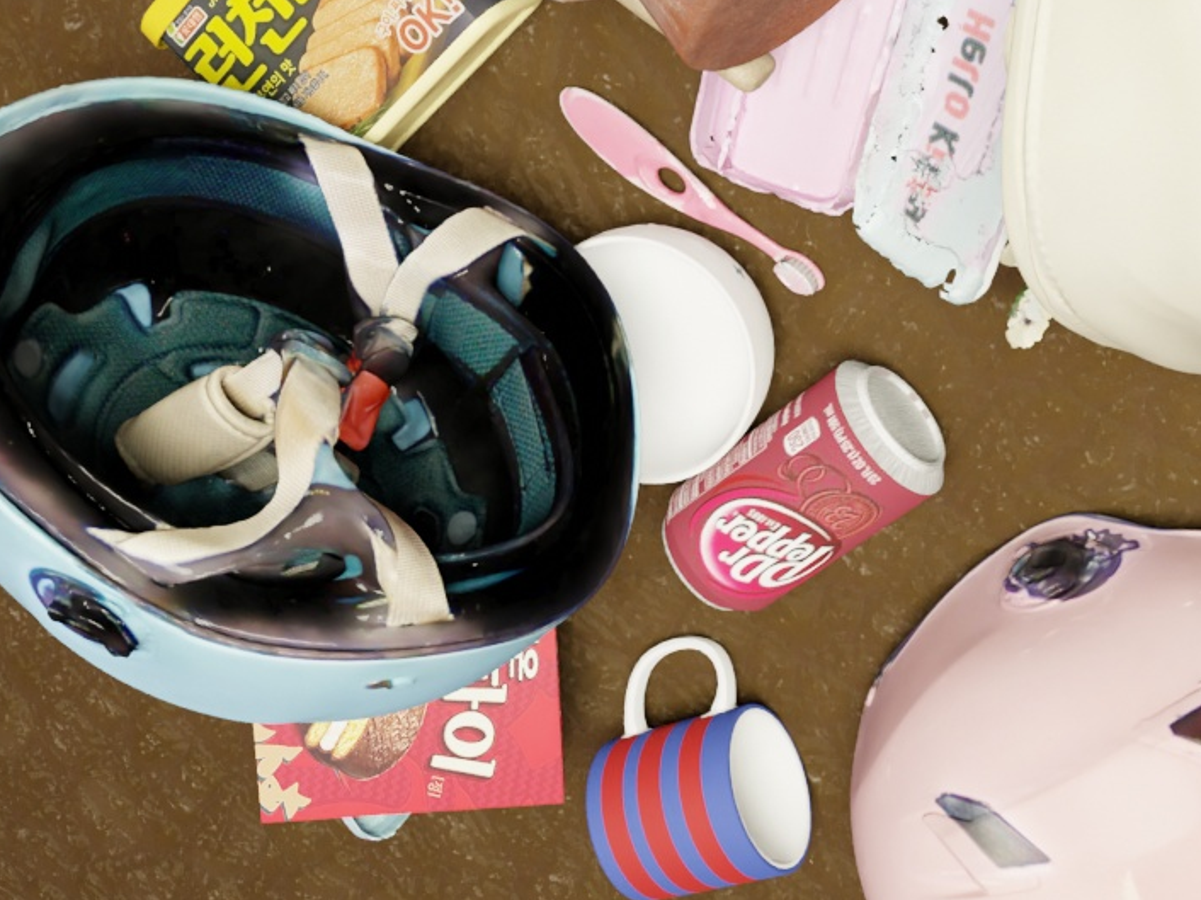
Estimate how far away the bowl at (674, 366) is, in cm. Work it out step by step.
Edges: (637, 224), (700, 473)
Actual size ~ 10.7 cm
Size in the image = sqrt((700 - 637)**2 + (473 - 224)**2) = 257 px
Focal length ~ 1560 px
Depth = focal length * actual size / size in the image = 1560 * 10.7 / 257 = 64.9 cm
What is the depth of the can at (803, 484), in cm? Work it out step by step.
Edges: (677, 575), (924, 401)
Actual size ~ 12.5 cm
Size in the image = sqrt((924 - 677)**2 + (575 - 401)**2) = 302 px
Depth = focal length * actual size / size in the image = 1560 * 12.5 / 302 = 64.6 cm
